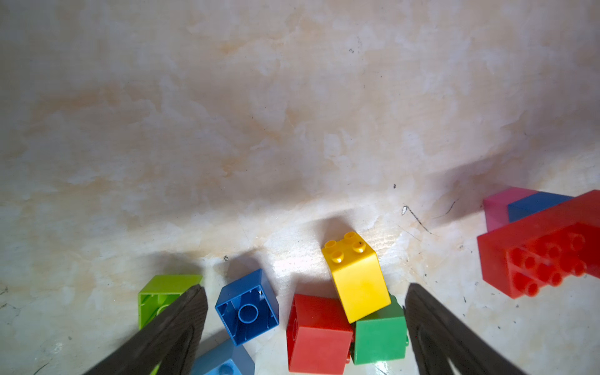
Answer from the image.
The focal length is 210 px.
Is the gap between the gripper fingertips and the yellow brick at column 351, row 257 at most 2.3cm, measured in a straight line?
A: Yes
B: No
B
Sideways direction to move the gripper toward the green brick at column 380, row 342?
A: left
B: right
B
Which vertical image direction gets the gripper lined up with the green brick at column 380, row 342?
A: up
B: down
B
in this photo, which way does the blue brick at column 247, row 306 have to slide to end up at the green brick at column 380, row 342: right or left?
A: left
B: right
B
